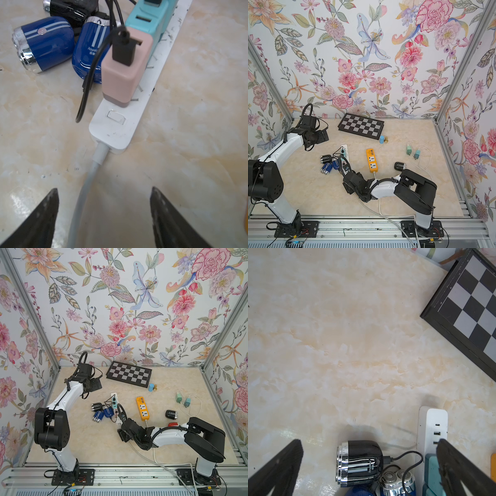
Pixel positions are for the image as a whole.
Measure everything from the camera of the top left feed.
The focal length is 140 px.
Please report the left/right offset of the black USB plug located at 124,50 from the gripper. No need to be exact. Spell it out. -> right: eleven millimetres
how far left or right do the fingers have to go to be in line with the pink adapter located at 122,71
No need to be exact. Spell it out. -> right: eleven millimetres
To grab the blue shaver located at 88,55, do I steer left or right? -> left
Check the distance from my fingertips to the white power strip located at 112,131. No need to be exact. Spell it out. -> fifty-one millimetres
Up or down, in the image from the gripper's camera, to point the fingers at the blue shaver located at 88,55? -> up
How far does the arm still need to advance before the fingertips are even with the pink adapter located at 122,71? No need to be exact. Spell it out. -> thirty-three millimetres
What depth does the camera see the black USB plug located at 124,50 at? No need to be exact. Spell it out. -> eighty-three millimetres
